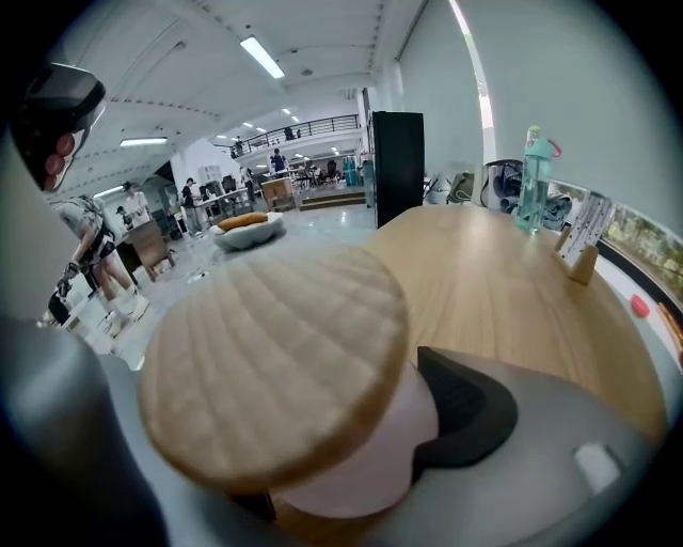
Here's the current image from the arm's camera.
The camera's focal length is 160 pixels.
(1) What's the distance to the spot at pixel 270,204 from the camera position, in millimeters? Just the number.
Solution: 3639
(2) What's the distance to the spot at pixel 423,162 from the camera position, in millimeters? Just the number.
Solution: 1075
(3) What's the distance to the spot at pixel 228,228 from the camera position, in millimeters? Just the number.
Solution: 1485
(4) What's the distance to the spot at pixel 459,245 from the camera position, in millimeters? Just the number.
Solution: 235
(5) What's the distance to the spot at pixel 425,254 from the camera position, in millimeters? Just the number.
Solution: 211
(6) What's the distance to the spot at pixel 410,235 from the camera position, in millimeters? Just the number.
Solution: 285
